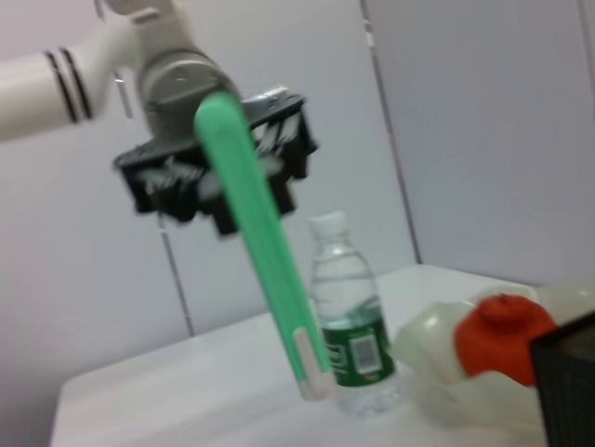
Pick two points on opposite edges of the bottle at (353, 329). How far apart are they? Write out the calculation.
Physical size ~ 18.0 cm
Opposite edges: (327, 215), (373, 415)
Size in the image = sqrt((373 - 327)**2 + (415 - 215)**2) = 205 px
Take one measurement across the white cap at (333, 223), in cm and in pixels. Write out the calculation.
Physical size ~ 3.1 cm
Opposite edges: (311, 228), (346, 221)
Size in the image = sqrt((346 - 311)**2 + (228 - 221)**2) = 36 px
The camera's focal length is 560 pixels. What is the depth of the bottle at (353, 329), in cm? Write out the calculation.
Distance from the camera = focal length * physical size / size in the image = 560 * 18.0 / 205 = 49.2 cm
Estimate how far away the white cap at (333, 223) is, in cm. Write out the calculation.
Distance from the camera = focal length * physical size / size in the image = 560 * 3.1 / 36 = 48.2 cm
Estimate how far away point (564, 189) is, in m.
0.649
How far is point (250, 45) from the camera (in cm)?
86.8
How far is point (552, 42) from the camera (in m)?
0.609
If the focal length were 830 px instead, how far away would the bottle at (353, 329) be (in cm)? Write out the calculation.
Distance from the camera = focal length * physical size / size in the image = 830 * 18.0 / 205 = 72.9 cm
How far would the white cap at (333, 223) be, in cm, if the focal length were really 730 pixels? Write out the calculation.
Distance from the camera = focal length * physical size / size in the image = 730 * 3.1 / 36 = 62.9 cm
